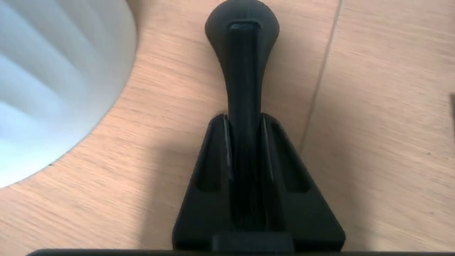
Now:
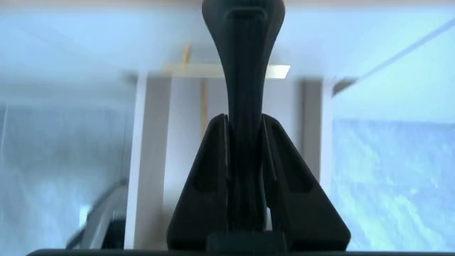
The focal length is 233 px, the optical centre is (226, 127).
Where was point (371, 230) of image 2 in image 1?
out of view
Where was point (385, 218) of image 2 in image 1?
out of view
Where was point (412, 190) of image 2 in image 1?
out of view
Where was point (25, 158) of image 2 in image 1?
out of view
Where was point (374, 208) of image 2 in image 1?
out of view
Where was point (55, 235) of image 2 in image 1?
out of view
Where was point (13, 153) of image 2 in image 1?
out of view
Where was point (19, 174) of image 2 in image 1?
out of view
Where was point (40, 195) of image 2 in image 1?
out of view
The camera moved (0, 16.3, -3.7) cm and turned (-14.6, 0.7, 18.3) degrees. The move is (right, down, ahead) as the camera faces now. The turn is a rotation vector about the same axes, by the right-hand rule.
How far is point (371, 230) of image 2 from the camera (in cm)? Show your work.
Same point in image 1: out of view, so can't triangulate
Depth by eye ≈ 85.2 cm
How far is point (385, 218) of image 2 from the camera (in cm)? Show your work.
Same point in image 1: out of view, so can't triangulate
Depth by eye ≈ 85.0 cm
